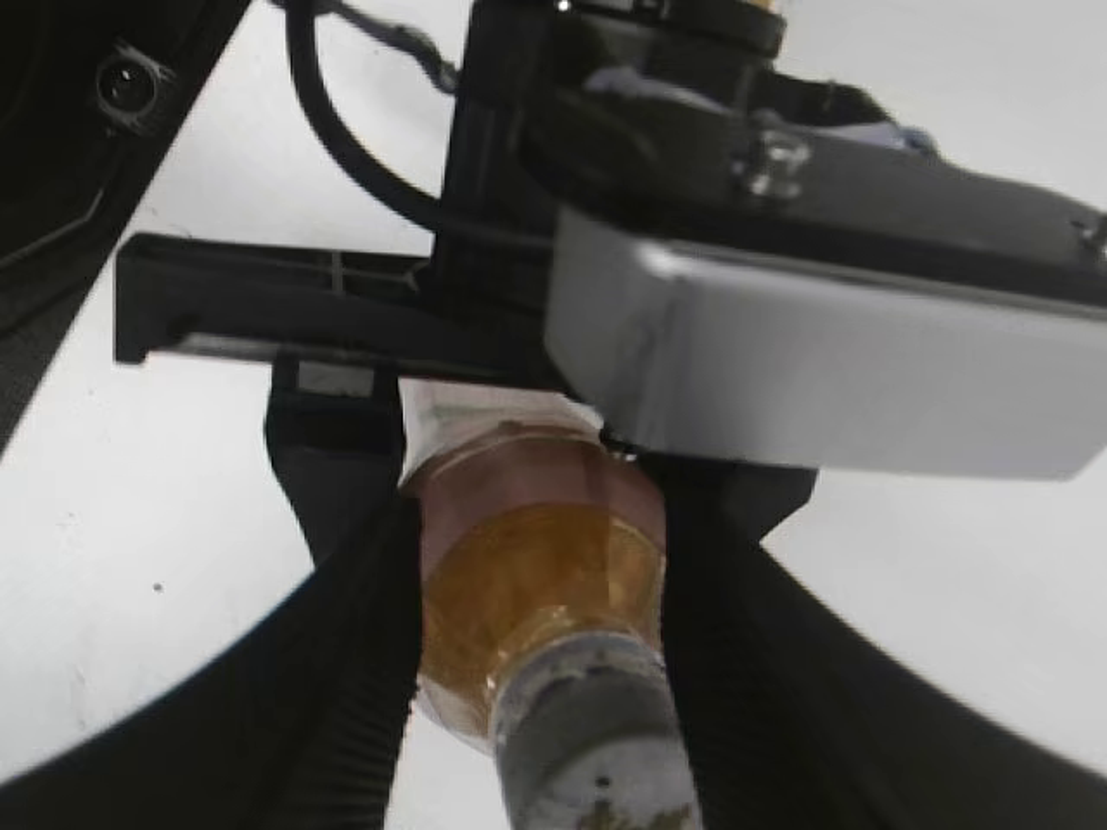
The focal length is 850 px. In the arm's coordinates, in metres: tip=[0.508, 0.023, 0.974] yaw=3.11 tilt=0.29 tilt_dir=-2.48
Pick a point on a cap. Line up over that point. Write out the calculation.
Cap: pixel (597, 768)
Going straight down, the gripper lands at: (510, 489)
Error right in the image ≈ 0.001 m
Error up in the image ≈ -0.018 m
Image right, in the arm's axes = (cos(yaw), sin(yaw)) = (cos(3.11), sin(3.11)) = (-1.000, 0.032)
Image up, in the arm's axes = (-sin(yaw), cos(yaw)) = (-0.032, -1.000)
Move = error right * image right + error up * image up = 0.001 * (-1.000, 0.032) + (-0.018) * (-0.032, -1.000) = (0.000, 0.018) m
Goal = tip + move = (0.508, 0.023) + (0.000, 0.018) = (0.508, 0.041) m
Length of the move = sqrt(0.000^2 + 0.018^2) = 0.018 m
Lined up already (within 0.02 m)? 0.018 < 0.02, so yes
